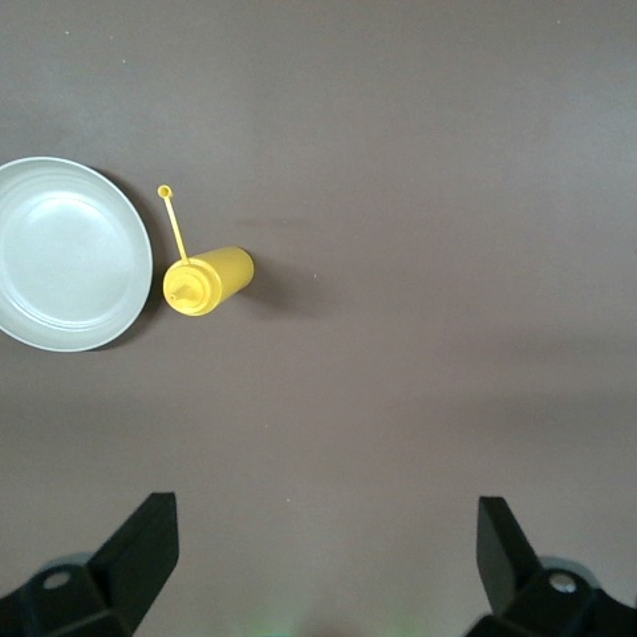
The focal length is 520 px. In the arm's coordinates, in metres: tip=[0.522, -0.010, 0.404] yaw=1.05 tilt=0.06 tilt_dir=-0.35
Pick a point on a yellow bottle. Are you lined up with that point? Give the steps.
Yellow bottle: pixel (207, 283)
Where the gripper would land: (347, 309)
Gap right in the image ≈ -0.109 m
Gap up in the image ≈ 0.046 m
Image right, in the arm's axes = (cos(yaw), sin(yaw)) = (cos(1.05), sin(1.05)) = (0.498, 0.867)
Image up, in the arm's axes = (-sin(yaw), cos(yaw)) = (-0.867, 0.498)
Move = gap right × image right + gap up × image up = -0.109 × (0.498, 0.867) + 0.046 × (-0.867, 0.498) = (-0.094, -0.072) m
Target = tip + move = (0.522, -0.010) + (-0.094, -0.072) = (0.428, -0.082) m
Length of the move = √((-0.094)² + (-0.072)²) = 0.118 m
Lined up (within 0.02 m)? 0.118 ≥ 0.02, so no
